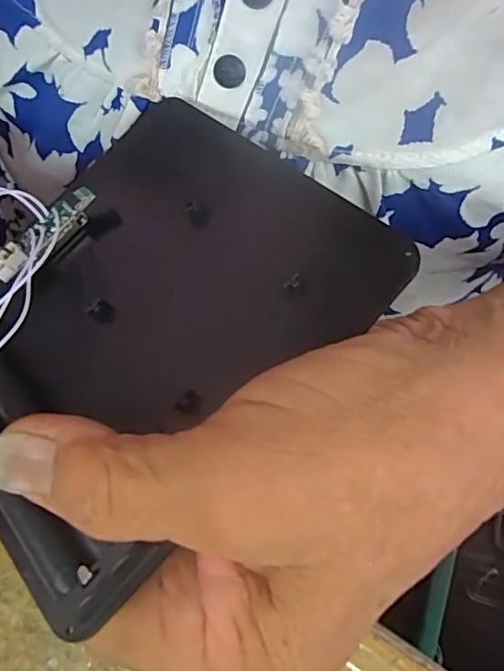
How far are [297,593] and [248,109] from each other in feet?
0.481

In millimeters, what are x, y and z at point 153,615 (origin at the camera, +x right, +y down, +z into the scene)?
(-23, 62, 134)

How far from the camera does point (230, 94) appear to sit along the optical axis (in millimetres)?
186

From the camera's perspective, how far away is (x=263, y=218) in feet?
0.587

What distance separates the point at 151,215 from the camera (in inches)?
7.37

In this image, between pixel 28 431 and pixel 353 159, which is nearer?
pixel 28 431

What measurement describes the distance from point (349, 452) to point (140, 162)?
127 millimetres

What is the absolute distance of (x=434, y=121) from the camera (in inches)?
6.89

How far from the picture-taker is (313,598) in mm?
119

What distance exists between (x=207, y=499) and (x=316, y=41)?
0.461 feet

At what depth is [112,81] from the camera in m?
0.194

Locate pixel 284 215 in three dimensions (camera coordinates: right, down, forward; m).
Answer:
(0.010, -0.040, 0.176)

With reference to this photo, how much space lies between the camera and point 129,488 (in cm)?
11.6

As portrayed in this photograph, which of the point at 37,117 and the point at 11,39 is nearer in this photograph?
the point at 11,39

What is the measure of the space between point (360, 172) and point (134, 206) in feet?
0.267

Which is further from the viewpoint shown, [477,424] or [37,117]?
[37,117]

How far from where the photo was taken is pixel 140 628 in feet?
0.445

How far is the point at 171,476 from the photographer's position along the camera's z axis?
113 millimetres

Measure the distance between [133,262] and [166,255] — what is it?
12 millimetres

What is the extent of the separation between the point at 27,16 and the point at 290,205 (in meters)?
0.125

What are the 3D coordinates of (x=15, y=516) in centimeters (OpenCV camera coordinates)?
(-6.1, 4.5, 14.2)

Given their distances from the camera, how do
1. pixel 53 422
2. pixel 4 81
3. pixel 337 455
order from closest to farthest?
pixel 337 455 → pixel 53 422 → pixel 4 81

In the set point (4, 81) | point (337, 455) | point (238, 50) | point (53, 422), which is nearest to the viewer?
point (337, 455)
